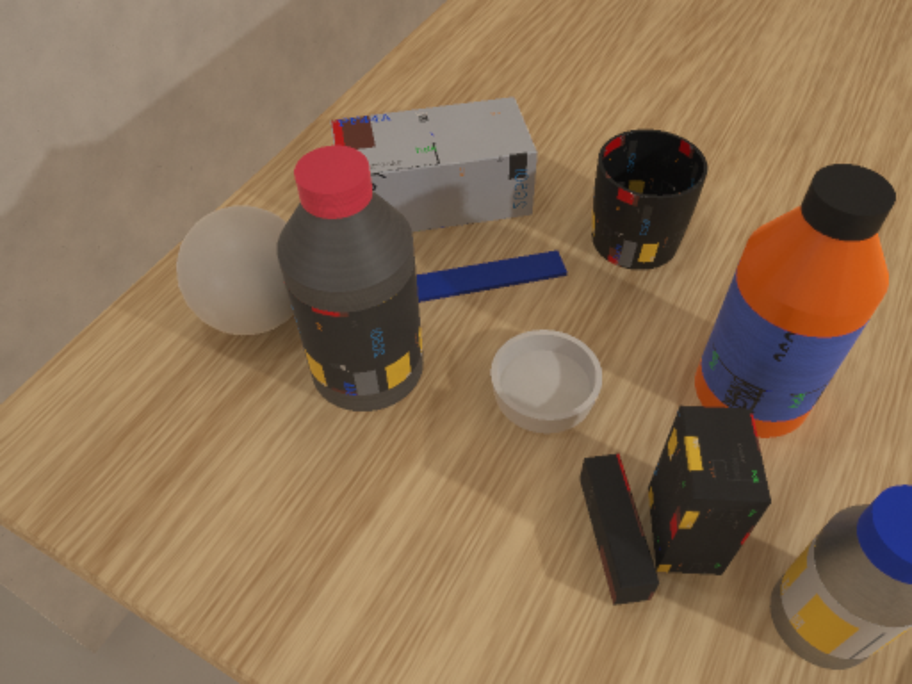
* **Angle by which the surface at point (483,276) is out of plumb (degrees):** 89
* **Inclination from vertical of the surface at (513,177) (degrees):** 0
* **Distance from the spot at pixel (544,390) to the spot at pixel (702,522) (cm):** 11.7
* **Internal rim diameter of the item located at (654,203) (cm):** 5.5
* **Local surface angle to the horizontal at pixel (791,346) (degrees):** 90
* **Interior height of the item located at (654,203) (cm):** 5.6
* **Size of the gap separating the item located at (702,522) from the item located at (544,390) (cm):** 4.4
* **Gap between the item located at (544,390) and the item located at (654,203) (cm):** 7.2
